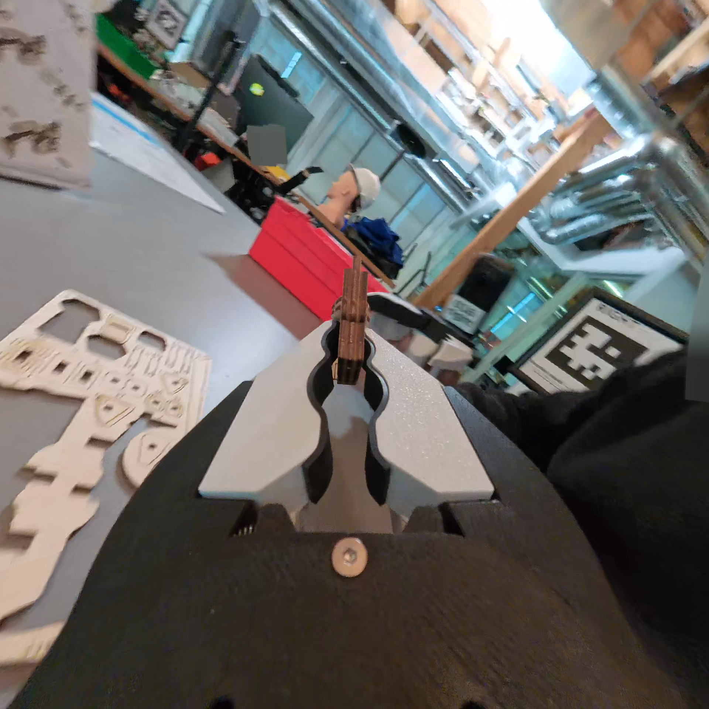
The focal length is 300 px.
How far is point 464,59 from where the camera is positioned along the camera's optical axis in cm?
357.2

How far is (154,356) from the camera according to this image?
18.6 cm

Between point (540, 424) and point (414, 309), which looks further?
point (540, 424)

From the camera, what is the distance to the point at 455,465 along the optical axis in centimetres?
7.0

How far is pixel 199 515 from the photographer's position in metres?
0.060

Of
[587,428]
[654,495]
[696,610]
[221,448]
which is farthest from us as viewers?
[587,428]

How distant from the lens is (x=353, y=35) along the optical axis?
13.725 feet

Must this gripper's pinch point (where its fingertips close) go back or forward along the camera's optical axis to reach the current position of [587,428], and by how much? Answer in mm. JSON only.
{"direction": "forward", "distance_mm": 169}

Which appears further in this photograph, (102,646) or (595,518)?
(595,518)

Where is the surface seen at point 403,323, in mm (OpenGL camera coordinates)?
(47, 29, -283)

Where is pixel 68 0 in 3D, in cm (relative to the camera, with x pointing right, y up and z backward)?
(-20.4, 25.2, -21.2)

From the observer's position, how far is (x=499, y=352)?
156.85 inches

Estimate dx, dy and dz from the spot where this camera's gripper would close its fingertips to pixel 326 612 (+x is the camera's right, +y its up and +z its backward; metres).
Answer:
(-0.004, -0.053, 0.109)

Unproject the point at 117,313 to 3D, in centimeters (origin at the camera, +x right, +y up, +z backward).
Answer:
(-15.1, 2.6, -19.0)

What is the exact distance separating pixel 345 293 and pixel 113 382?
5.25 inches

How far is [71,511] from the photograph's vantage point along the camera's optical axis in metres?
0.106

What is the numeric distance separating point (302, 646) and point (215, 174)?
3625 mm

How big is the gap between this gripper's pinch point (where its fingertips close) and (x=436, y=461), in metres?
0.093

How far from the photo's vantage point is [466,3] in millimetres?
3057

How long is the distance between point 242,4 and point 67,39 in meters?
1.199

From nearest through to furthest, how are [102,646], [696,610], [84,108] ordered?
[102,646] < [696,610] < [84,108]

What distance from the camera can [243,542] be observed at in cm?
5.2

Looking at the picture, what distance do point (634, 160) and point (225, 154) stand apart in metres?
3.333

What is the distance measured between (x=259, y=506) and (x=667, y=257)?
3.887m

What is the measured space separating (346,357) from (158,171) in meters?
0.571

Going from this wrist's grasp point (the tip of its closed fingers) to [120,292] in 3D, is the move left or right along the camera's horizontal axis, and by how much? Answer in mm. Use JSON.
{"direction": "left", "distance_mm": 165}

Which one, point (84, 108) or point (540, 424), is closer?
point (84, 108)
